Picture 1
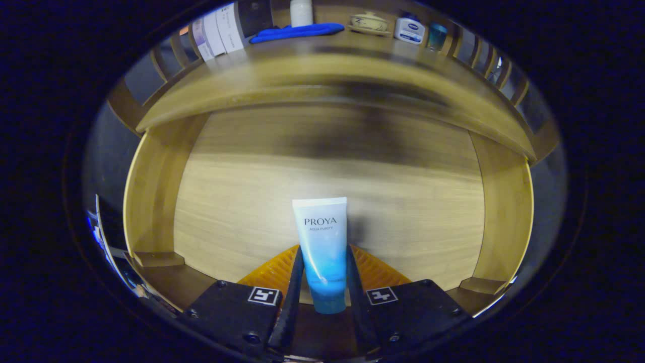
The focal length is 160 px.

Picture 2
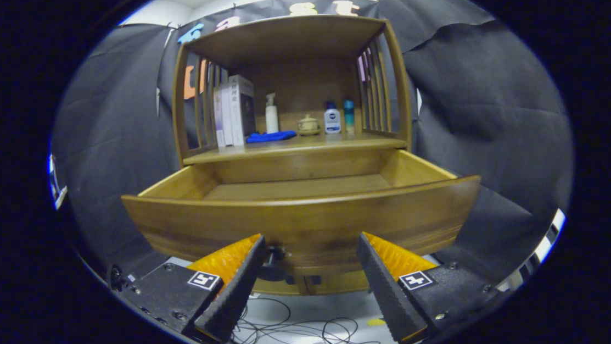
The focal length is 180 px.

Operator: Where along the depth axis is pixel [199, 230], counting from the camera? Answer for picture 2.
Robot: Pixel [199, 230] lies at roughly 6.3 in from the camera.
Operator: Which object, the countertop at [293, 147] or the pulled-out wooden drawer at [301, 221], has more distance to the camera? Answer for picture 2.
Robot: Of the countertop at [293, 147] and the pulled-out wooden drawer at [301, 221], the more distant from the viewpoint is the countertop.
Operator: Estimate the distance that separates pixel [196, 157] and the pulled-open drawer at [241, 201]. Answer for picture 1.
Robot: The vector from pixel [196, 157] to the pulled-open drawer at [241, 201] has a length of 5.1 in.
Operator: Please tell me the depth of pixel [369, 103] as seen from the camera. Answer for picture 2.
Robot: Pixel [369, 103] has a depth from the camera of 20.4 in.
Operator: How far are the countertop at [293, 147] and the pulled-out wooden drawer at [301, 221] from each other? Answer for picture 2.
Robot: The Euclidean distance from the countertop at [293, 147] to the pulled-out wooden drawer at [301, 221] measures 9.5 in.
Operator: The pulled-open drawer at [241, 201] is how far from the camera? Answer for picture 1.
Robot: The pulled-open drawer at [241, 201] sits 6.6 in from the camera.
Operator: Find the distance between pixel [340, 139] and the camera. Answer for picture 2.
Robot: The distance between the lens and pixel [340, 139] is 17.9 in.
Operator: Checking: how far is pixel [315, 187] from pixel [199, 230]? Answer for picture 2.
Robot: From pixel [315, 187] to pixel [199, 230] it is 11.3 in.
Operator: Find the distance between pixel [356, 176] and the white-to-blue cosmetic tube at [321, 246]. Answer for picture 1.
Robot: distance from pixel [356, 176] to the white-to-blue cosmetic tube at [321, 246] is roughly 3.8 in
